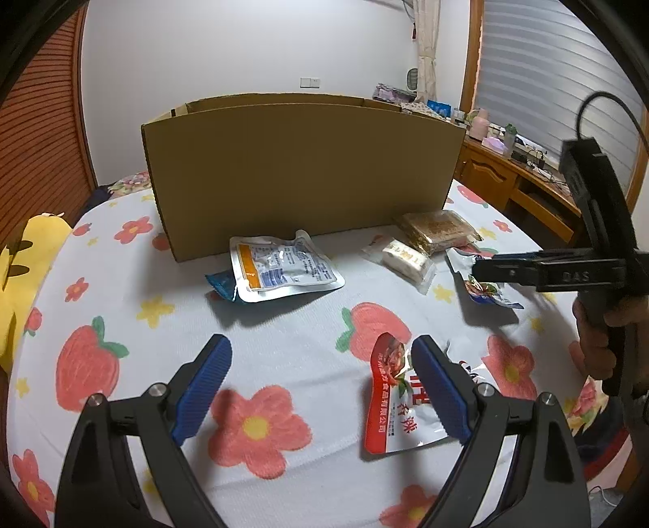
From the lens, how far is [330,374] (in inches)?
5.38

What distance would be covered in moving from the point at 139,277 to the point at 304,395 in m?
0.172

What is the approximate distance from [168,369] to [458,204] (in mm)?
410

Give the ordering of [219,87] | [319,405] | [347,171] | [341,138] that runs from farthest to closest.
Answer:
[219,87] > [347,171] > [341,138] > [319,405]

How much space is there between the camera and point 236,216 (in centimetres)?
18.9

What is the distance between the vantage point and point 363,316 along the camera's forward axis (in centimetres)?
17.2

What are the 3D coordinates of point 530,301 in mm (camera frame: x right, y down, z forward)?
(218, 34, 192)

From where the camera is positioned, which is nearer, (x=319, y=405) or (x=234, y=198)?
(x=319, y=405)

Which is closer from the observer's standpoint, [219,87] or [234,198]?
[234,198]

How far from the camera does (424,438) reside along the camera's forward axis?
10.5 cm

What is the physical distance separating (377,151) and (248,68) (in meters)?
1.970

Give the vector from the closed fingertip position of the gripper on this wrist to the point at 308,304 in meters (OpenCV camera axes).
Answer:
(-0.009, -0.010, 0.046)

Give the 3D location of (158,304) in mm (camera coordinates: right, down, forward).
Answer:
(-125, 27, 160)

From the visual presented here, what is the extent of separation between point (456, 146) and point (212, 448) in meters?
0.330

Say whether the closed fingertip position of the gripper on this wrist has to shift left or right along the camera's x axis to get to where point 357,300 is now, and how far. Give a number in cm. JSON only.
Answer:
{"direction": "right", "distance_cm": 2.7}

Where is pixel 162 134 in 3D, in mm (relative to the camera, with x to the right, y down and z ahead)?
(-106, -89, 121)

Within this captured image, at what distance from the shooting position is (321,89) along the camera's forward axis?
1.722 metres

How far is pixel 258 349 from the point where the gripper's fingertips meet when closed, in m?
0.044

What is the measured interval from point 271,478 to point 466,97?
7.407 ft

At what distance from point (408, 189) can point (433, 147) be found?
0.176 feet

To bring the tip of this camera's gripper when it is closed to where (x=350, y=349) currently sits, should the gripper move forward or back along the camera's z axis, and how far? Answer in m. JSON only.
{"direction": "forward", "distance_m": 0.020}

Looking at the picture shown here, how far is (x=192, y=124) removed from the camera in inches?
4.98

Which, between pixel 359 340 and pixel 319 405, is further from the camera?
pixel 359 340

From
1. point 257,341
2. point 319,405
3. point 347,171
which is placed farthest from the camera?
point 347,171

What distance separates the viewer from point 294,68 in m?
1.512

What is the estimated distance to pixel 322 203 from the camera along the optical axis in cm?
21.3

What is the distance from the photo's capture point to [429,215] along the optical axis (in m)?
0.252
